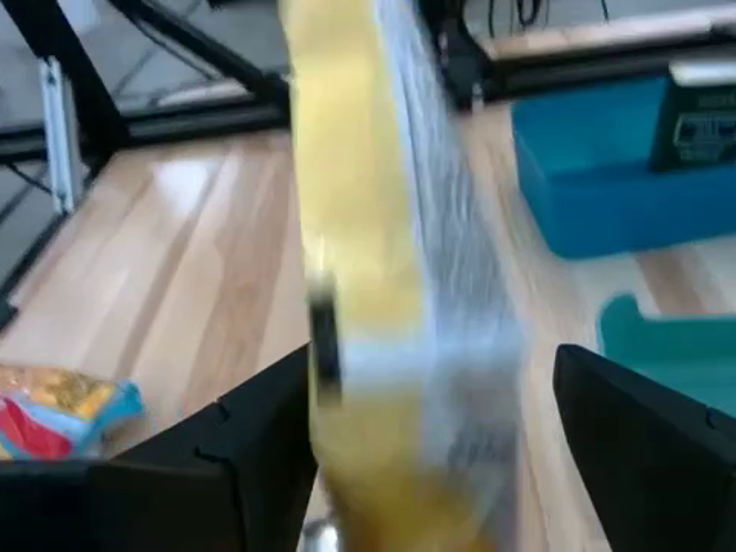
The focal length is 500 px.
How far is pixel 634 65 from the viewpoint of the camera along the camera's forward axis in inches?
20.32

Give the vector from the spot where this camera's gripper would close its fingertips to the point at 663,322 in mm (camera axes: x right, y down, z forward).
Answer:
(139, 6, 145)

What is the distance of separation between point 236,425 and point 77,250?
464 millimetres

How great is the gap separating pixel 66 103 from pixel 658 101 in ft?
1.823

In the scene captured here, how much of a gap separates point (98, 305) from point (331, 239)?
15.38 inches

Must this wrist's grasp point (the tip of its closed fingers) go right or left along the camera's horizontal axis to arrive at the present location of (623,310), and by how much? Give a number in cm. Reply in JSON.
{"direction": "right", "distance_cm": 11.3}

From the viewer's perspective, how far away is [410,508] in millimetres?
73

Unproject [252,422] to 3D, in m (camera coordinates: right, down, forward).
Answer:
(-0.016, 0.020, 0.069)

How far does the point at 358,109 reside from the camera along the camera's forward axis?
0.073m

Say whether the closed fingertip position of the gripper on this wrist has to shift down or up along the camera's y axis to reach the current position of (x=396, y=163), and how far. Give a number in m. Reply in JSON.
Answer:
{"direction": "up", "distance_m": 0.035}

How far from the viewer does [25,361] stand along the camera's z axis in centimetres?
37.4

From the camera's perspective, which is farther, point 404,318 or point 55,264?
point 55,264

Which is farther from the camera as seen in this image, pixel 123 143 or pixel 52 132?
pixel 123 143

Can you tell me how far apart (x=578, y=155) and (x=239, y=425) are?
41.3 cm

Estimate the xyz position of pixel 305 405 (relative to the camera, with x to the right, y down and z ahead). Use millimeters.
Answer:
(-10, 22, 85)

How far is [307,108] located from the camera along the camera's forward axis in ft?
0.247

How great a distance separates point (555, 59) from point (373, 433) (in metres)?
0.587

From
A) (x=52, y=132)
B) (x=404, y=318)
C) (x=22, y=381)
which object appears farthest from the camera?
(x=52, y=132)

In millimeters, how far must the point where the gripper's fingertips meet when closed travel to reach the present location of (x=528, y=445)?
181

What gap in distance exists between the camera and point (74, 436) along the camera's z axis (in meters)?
0.275

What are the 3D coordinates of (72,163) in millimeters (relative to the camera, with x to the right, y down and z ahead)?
(-297, -114, 520)

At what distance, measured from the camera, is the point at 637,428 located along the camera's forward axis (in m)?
0.073

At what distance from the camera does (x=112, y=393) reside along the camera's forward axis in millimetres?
300

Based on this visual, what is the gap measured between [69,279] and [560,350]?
0.440 m

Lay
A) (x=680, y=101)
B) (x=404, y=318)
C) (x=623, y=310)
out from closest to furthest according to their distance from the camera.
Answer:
1. (x=404, y=318)
2. (x=623, y=310)
3. (x=680, y=101)

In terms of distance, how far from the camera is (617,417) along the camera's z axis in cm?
7.8

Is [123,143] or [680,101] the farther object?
[123,143]
